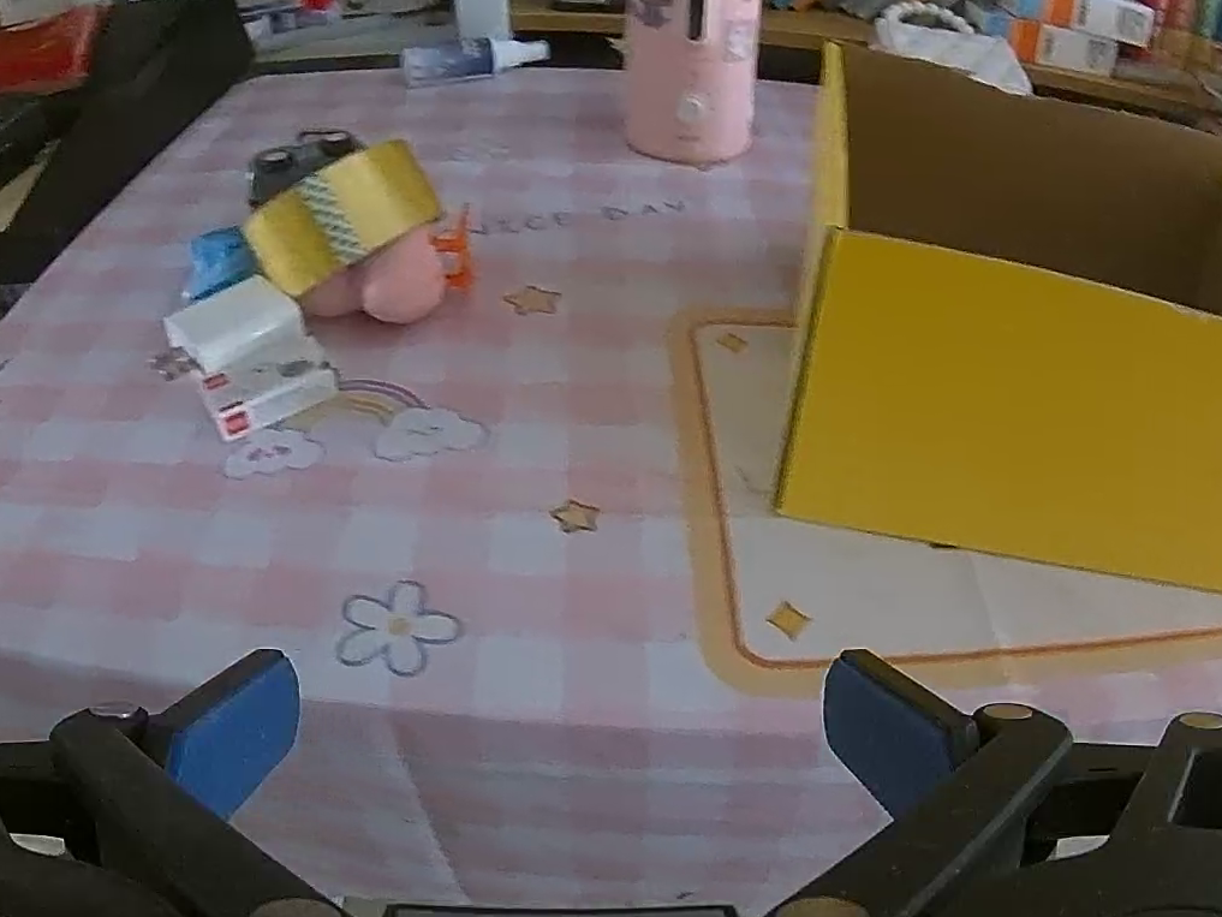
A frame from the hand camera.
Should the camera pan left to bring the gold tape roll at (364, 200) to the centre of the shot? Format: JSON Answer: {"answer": "yes"}
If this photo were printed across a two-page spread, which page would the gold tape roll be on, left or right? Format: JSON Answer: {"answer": "left"}
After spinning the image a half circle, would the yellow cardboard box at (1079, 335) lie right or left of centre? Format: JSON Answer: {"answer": "left"}
